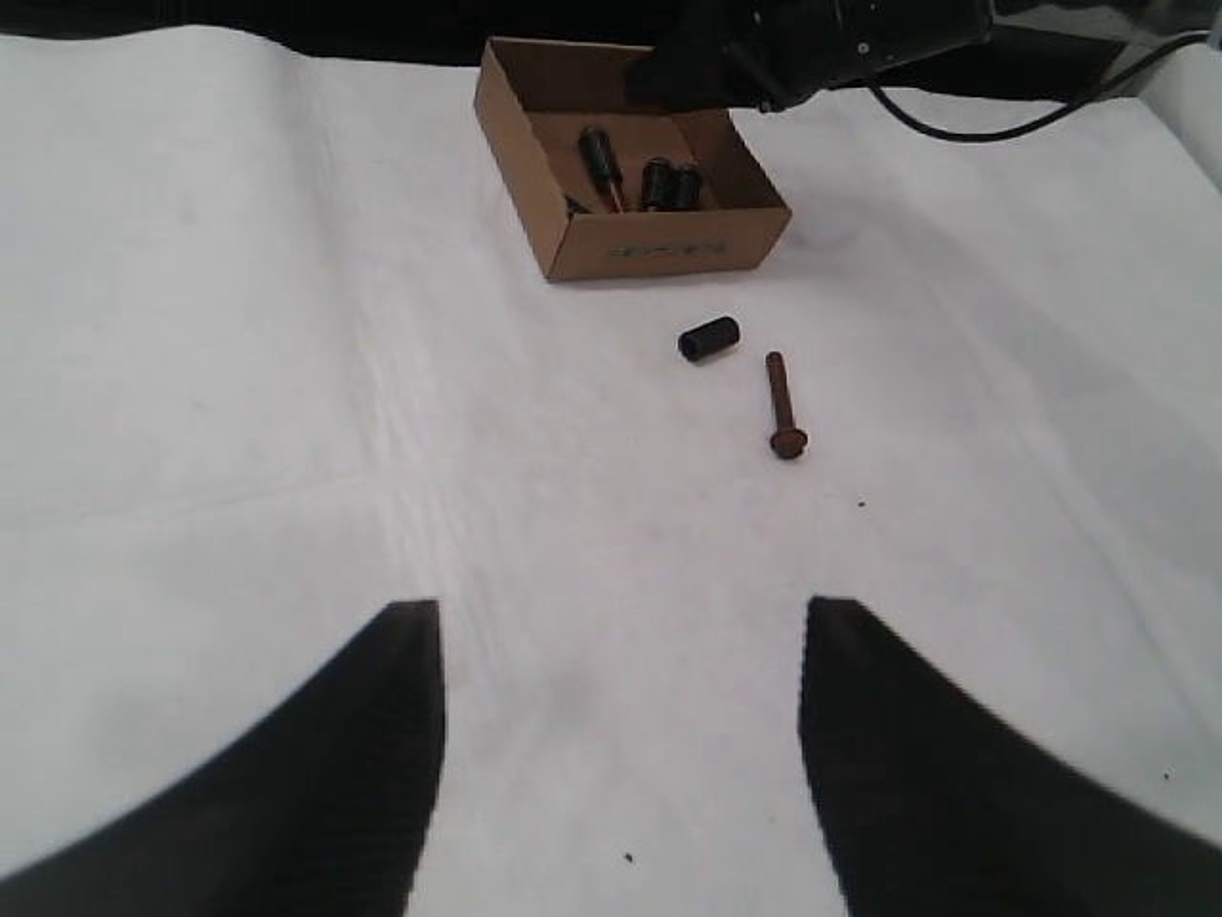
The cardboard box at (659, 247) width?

Maybe 6.5 inches.

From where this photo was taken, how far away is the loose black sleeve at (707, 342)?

About 21.6 inches from the camera.

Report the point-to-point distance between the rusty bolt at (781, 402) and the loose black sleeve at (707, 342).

Around 2.2 inches.

